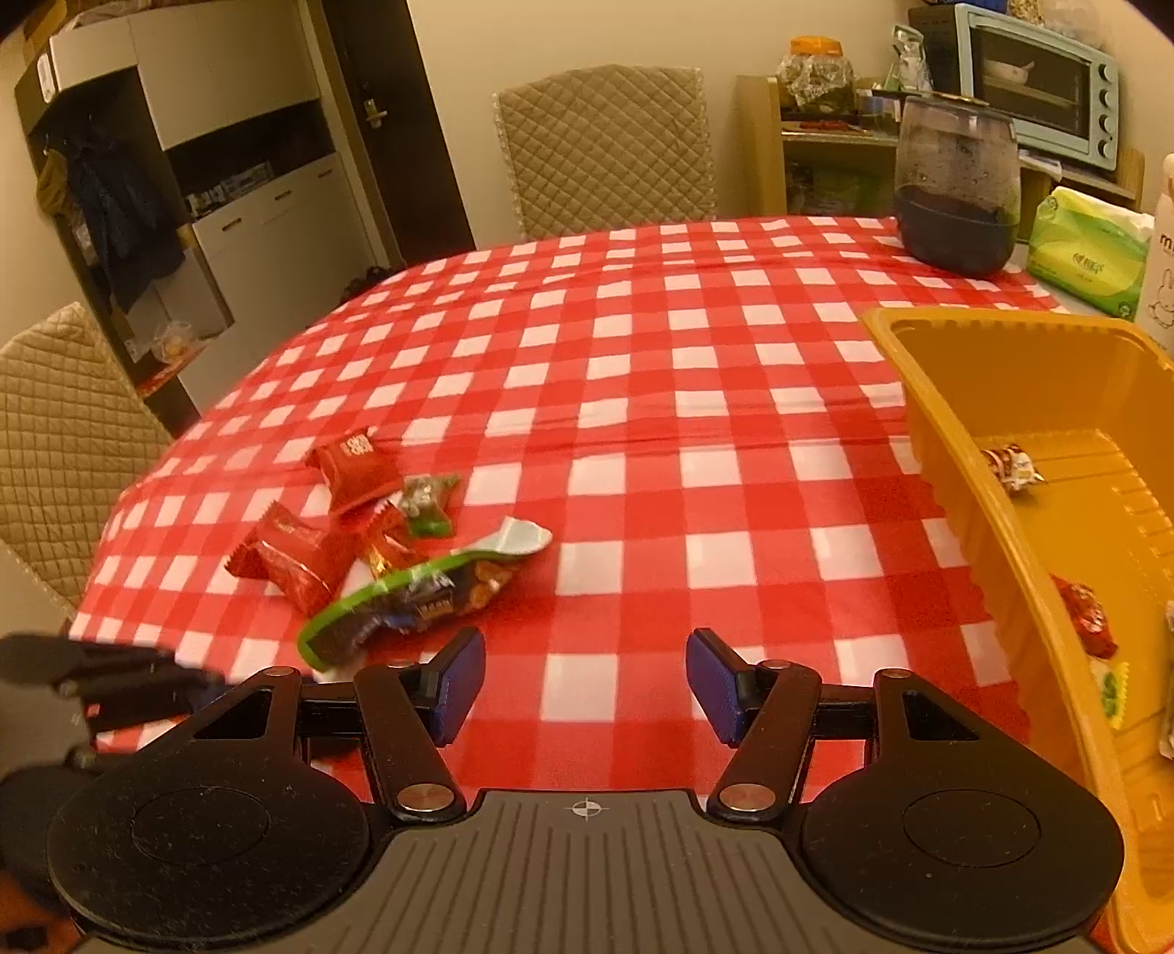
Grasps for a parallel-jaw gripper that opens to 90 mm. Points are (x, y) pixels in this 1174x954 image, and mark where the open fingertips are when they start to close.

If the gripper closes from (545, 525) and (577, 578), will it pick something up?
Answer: No

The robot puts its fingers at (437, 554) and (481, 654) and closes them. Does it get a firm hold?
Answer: Yes

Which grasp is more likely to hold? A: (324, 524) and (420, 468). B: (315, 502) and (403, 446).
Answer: B

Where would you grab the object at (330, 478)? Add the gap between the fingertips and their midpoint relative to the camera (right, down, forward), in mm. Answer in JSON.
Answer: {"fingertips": [[316, 501], [404, 449]], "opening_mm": 61, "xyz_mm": [-132, -19, 302]}

